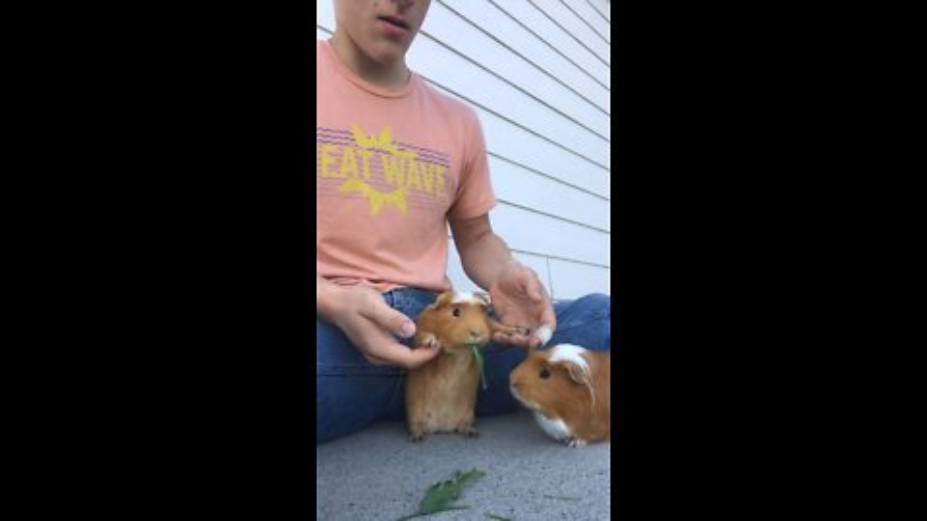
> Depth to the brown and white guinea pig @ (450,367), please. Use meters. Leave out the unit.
1.7
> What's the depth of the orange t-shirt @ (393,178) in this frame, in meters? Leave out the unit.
1.6
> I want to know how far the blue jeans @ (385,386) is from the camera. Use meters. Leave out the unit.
1.7
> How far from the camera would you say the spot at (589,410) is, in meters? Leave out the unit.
1.7
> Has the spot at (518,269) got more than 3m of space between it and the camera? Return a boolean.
false
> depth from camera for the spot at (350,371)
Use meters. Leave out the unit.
1.6
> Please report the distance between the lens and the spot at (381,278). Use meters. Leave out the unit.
1.7
